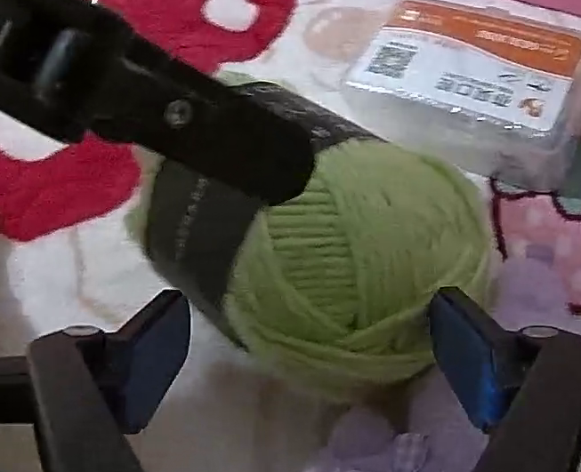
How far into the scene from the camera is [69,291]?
0.814ft

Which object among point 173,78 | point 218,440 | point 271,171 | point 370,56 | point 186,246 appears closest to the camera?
point 173,78

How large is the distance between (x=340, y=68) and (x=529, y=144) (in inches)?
4.07

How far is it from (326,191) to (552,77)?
0.360 ft

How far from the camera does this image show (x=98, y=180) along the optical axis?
10.98 inches

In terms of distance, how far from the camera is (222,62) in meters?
0.305

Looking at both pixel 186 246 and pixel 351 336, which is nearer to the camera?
pixel 351 336

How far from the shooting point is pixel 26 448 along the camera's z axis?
0.198m

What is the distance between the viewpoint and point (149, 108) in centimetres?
11.2

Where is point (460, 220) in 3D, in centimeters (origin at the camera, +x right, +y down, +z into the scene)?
(4.4, -0.3, 16.9)

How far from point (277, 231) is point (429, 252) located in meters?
0.037

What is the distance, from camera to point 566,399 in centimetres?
7.6

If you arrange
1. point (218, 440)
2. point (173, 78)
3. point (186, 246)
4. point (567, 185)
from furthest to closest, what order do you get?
point (567, 185)
point (218, 440)
point (186, 246)
point (173, 78)

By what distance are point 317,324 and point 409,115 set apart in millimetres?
109

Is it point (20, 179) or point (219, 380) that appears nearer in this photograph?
point (219, 380)

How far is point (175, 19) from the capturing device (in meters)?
0.332

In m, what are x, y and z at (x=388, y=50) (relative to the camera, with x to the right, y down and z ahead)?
(0.038, -0.071, 0.245)

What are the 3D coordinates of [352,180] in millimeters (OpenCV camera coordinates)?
(15, -13, 160)

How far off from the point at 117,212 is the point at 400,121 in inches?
4.69

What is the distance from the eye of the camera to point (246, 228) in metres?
0.165

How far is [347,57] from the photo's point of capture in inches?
11.32

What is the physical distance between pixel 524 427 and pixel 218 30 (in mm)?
284
